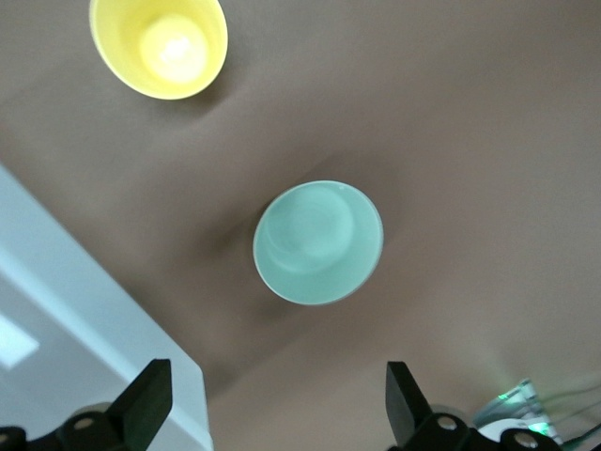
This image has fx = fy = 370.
Which is it in the photo: is the cup to the left or to the right of the mint-green bowl at (x=317, y=243)? left
If the gripper has to reach the cup, which way should it move vertically in the image, up or down? up
In the image, should the cup move up or down to reach the mint-green bowl at (x=317, y=243)? down
